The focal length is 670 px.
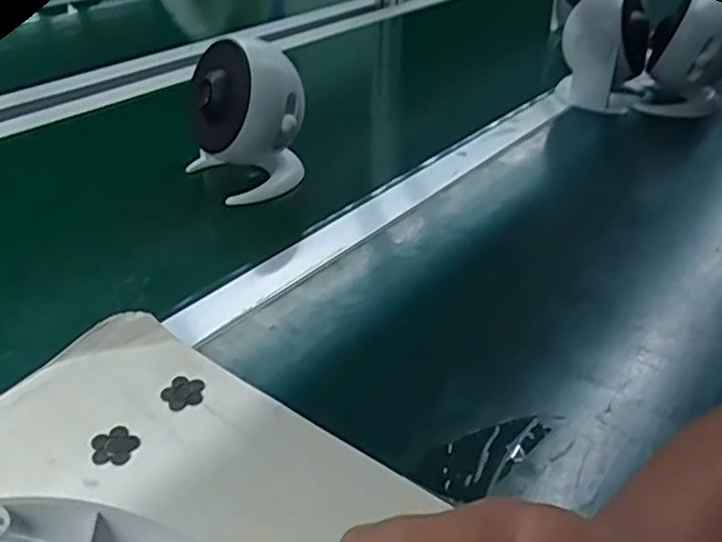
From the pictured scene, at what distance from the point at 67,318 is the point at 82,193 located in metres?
0.21

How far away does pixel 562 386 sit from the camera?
1.427ft

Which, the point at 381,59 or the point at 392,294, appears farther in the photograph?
the point at 381,59

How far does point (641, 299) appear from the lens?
0.52m

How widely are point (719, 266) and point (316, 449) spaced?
37.4cm

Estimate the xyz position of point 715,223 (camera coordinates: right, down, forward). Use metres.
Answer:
(0.324, -0.044, 0.611)

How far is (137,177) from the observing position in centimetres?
66.3

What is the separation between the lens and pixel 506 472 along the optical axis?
379 millimetres

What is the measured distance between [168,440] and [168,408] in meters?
0.02

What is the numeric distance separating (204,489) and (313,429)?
0.232 feet

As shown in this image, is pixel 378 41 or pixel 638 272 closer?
pixel 638 272

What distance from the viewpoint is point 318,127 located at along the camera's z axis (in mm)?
1502

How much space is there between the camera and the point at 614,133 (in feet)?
2.80

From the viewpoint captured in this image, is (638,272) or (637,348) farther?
(638,272)

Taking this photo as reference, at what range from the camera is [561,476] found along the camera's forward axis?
0.38 m

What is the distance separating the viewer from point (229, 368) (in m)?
0.44

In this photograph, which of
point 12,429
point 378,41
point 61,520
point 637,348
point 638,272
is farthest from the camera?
point 378,41

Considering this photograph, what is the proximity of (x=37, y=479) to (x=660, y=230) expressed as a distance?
1.778 ft

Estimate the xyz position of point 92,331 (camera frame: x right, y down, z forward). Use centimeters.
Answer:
(-18.2, 4.1, 45.3)

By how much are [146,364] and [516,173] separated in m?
0.45

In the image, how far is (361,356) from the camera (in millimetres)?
450

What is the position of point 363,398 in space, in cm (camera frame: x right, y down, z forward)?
(0.1, 7.8, 41.3)

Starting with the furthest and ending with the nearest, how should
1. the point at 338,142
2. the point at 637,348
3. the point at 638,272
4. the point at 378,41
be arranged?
the point at 338,142
the point at 378,41
the point at 638,272
the point at 637,348
